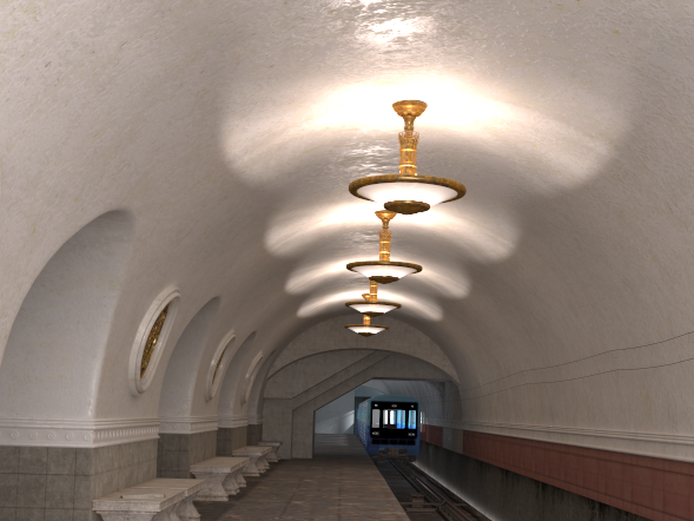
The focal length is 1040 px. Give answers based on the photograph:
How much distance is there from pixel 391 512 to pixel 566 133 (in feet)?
23.5

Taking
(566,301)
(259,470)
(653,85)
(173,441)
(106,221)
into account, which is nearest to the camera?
(653,85)

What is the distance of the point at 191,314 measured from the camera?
42.6 feet

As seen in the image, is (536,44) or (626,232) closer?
(536,44)

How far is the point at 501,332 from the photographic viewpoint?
18.7 meters

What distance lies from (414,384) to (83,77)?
38.3 m

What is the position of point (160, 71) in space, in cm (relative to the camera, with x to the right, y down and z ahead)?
(-113, -115, 653)

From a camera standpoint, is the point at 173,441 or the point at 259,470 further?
the point at 259,470

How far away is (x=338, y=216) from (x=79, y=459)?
5.60 metres

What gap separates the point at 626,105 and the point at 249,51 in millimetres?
2734

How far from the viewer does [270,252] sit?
14345 mm

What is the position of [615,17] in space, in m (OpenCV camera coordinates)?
(1.65, -1.49, 6.47)

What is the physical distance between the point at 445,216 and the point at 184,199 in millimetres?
5116

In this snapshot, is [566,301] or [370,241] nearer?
[566,301]

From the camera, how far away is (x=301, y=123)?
9.13m

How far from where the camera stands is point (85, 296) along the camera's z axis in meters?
9.24

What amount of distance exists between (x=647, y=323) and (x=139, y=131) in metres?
5.90

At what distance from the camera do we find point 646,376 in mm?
11166

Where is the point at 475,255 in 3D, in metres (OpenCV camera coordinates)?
(1.87, -0.07, 15.20)

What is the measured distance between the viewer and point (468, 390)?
2664 centimetres

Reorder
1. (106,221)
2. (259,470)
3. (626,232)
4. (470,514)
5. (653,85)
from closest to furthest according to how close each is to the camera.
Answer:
(653,85) < (106,221) < (626,232) < (259,470) < (470,514)

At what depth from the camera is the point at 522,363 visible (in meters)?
18.1

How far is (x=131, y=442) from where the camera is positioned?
1096 cm
